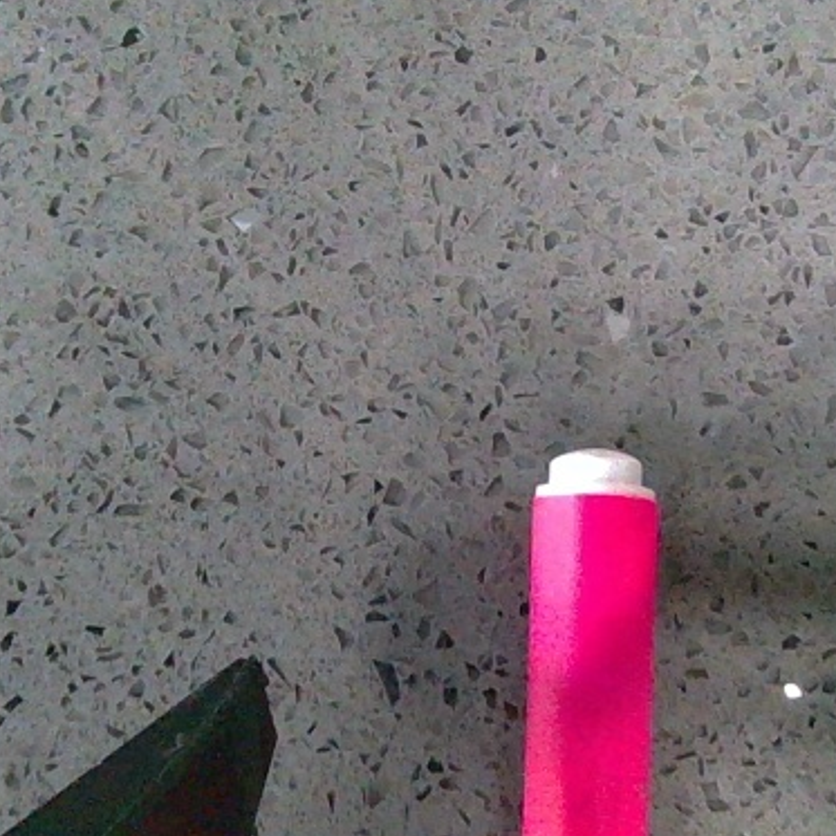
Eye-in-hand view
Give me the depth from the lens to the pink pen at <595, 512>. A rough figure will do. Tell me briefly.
Around 10 centimeters.
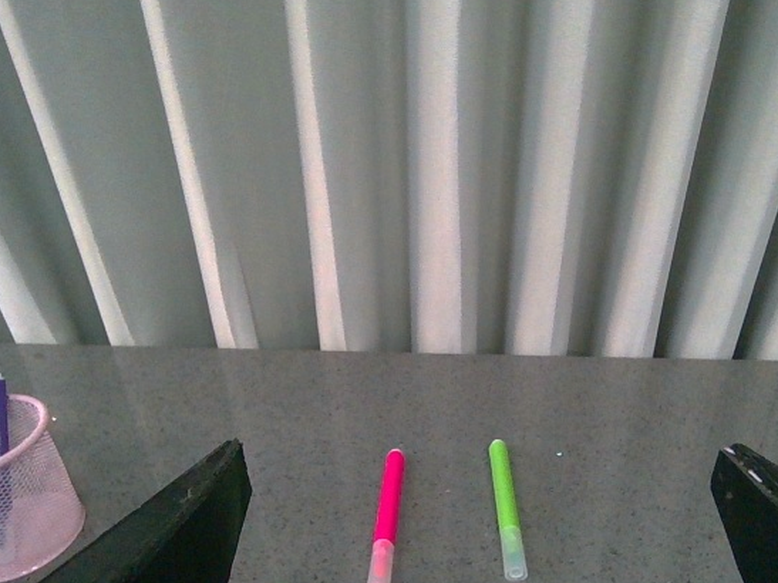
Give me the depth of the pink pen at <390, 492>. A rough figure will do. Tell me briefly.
Around 44 centimeters.
